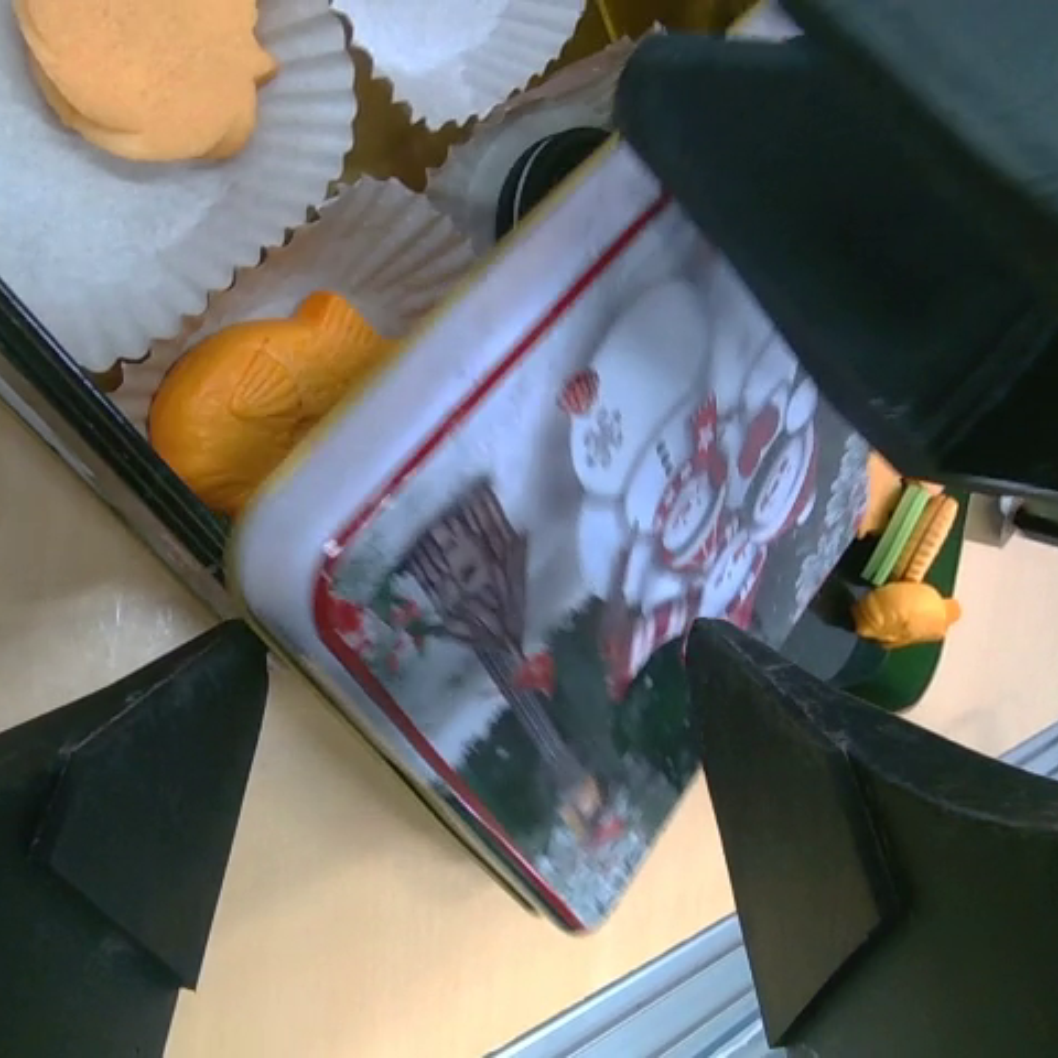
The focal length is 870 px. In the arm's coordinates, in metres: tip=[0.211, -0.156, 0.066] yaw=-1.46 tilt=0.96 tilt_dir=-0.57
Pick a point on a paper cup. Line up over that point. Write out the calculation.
Paper cup: at (111, 243)
Spot straight below the gripper: (477, 635)
Offset right in the image ~ -0.039 m
Offset up in the image ~ 0.068 m
Image right, in the arm's axes = (cos(yaw), sin(yaw)) = (cos(-1.46), sin(-1.46)) = (0.111, -0.994)
Image up, in the arm's axes = (-sin(yaw), cos(yaw)) = (0.994, 0.111)
Move = offset right * image right + offset up * image up = -0.039 * (0.111, -0.994) + 0.068 * (0.994, 0.111) = (0.063, 0.046) m
Target = tip + move = (0.211, -0.156) + (0.063, 0.046) = (0.274, -0.110) m
Length of the move = sqrt(0.063**2 + 0.046**2) = 0.078 m
Lined up before moving (within 0.02 m)? 0.078 >= 0.02, so no
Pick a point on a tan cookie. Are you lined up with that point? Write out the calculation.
Tan cookie: at (155, 78)
Spot straight below the gripper: (477, 635)
Offset right in the image ~ -0.034 m
Offset up in the image ~ 0.091 m
Image right, in the arm's axes = (cos(yaw), sin(yaw)) = (cos(-1.46), sin(-1.46)) = (0.111, -0.994)
Image up, in the arm's axes = (-sin(yaw), cos(yaw)) = (0.994, 0.111)
Move = offset right * image right + offset up * image up = -0.034 * (0.111, -0.994) + 0.091 * (0.994, 0.111) = (0.087, 0.044) m
Target = tip + move = (0.211, -0.156) + (0.087, 0.044) = (0.298, -0.112) m
Length of the move = sqrt(0.087**2 + 0.044**2) = 0.097 m
Lined up (within 0.02 m)? 0.097 >= 0.02, so no
